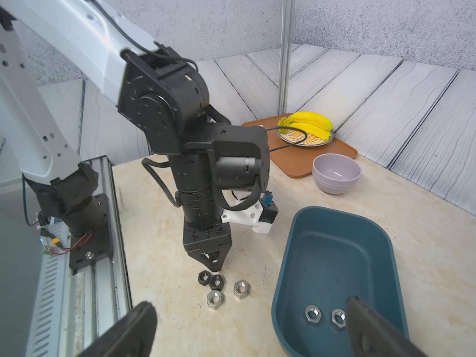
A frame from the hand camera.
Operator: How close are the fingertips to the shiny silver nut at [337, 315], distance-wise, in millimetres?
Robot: 272 millimetres
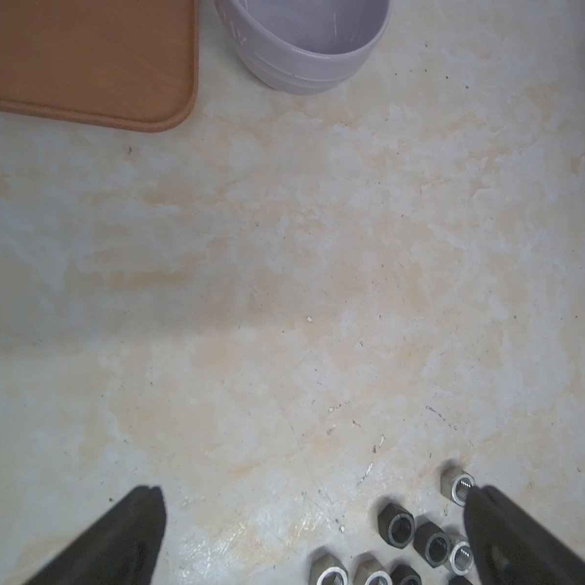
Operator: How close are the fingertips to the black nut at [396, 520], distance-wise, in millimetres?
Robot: 187 millimetres
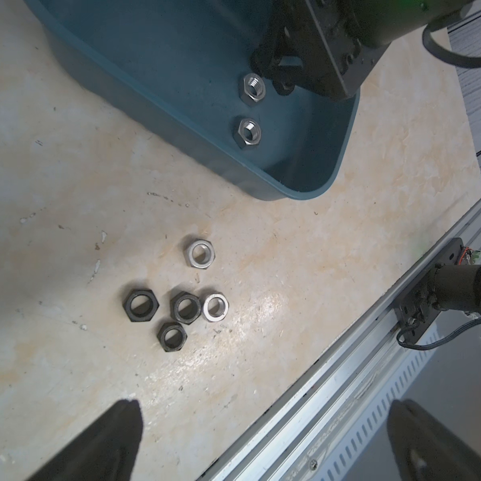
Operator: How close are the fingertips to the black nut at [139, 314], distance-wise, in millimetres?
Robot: 145 millimetres
